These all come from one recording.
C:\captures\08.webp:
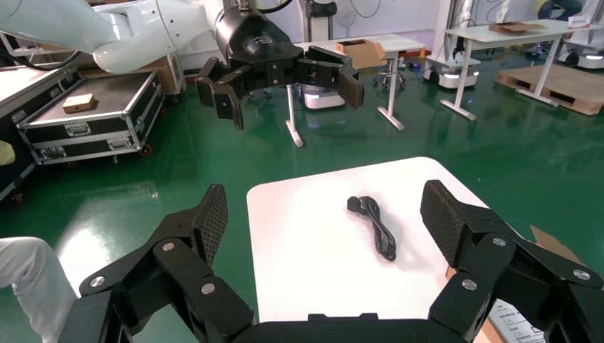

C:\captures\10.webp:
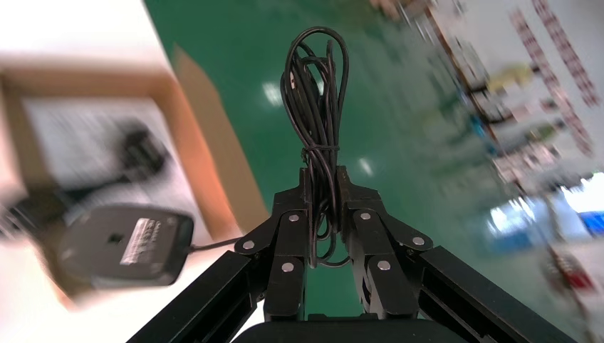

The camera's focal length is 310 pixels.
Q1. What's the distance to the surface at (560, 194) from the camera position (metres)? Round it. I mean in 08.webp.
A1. 2.0 metres

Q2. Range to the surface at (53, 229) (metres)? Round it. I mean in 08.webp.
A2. 1.9 metres

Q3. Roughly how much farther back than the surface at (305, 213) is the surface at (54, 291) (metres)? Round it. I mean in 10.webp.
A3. 0.2 metres

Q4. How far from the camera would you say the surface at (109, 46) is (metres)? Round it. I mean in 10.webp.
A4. 0.4 metres

